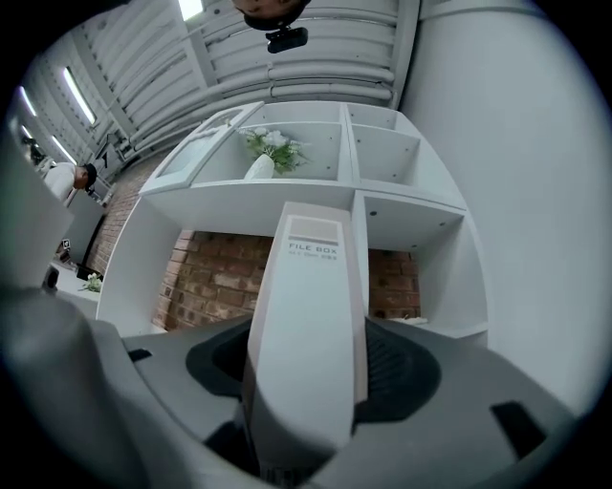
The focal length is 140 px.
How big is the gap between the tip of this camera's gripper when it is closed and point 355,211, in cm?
21.4

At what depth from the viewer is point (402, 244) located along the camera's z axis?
1.284 feet

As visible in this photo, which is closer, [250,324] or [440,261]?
[250,324]

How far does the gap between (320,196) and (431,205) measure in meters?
0.235

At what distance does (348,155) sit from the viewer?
0.316m

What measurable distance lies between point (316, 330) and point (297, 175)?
0.633 metres

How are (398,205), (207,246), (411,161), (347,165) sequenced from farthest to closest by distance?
(207,246)
(411,161)
(347,165)
(398,205)

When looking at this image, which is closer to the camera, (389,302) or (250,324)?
(250,324)

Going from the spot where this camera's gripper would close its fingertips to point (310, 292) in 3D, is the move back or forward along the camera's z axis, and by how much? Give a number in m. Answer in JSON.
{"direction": "back", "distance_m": 0.029}

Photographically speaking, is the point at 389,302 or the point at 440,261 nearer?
the point at 440,261

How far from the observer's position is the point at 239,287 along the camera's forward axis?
0.491 meters

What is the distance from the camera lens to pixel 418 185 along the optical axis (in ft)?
1.354

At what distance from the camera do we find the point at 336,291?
80 millimetres

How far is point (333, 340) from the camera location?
0.208 feet

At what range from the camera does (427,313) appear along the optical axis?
321 millimetres

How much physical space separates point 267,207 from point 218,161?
0.256m

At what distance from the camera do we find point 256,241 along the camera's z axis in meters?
0.564

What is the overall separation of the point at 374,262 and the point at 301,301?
49.7cm

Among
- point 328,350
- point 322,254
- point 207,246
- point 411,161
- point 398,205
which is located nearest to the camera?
point 328,350

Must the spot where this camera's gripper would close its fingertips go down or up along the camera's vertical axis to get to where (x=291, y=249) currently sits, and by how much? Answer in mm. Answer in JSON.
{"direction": "up", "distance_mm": 51}

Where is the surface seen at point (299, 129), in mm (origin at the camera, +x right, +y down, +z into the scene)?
(-34, -403, 418)

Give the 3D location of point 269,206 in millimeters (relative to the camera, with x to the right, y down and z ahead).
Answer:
(-100, -98, 343)

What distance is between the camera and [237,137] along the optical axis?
43.6 centimetres

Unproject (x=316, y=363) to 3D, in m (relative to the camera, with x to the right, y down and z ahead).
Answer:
(0.003, 0.054, 0.056)

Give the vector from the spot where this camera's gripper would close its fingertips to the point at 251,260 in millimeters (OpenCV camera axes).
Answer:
(-215, 0, 426)

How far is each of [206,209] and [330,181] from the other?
37.2 centimetres

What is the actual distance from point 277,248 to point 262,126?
1.797ft
